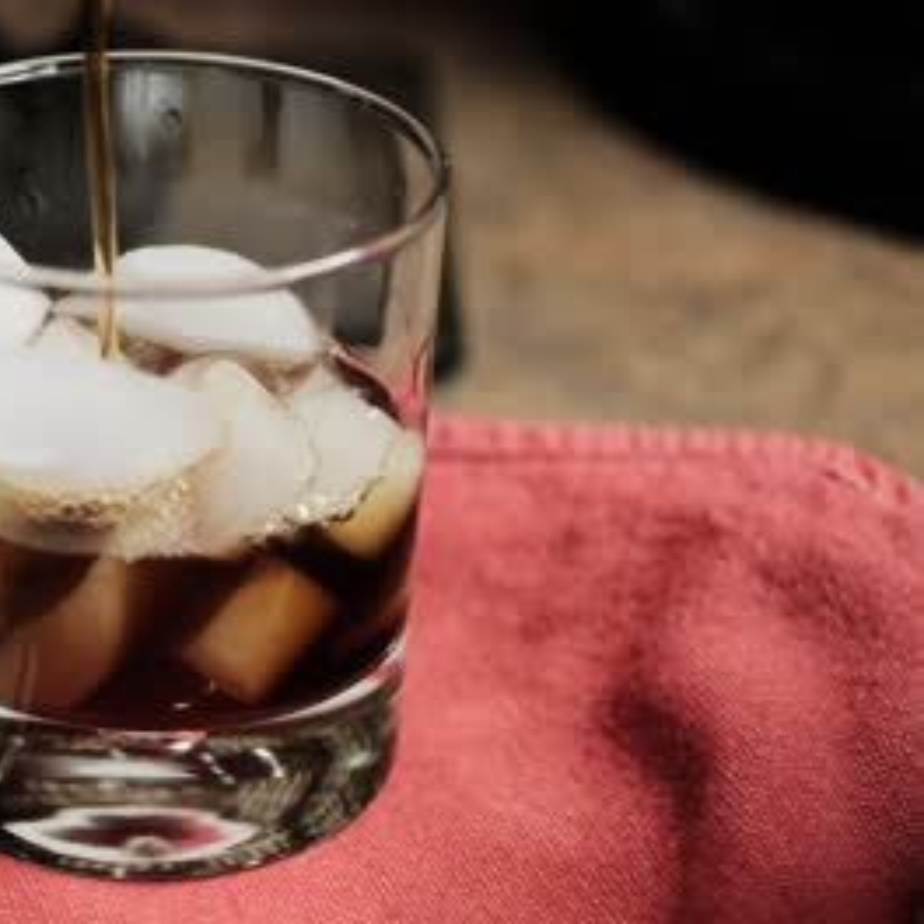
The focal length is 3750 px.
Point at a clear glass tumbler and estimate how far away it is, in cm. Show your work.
Location: (145, 460)
Edge pixels: (131, 873), (159, 54)
Size in pixels = sqrt((159 - 131)^2 + (873 - 54)^2) = 819 px
Physical size: about 11.4 cm
Distance from the camera = focal length * physical size / size in pixels = 3750 * 11.4 / 819 = 52.2 cm
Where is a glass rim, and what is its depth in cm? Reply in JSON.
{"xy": [148, 288], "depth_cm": 48.9}
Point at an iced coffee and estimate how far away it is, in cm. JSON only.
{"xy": [131, 488], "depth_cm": 50.6}
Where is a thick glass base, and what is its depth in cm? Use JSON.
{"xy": [134, 775], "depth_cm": 52.5}
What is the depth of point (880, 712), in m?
0.547
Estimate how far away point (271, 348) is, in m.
0.522
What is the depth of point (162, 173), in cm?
59.3
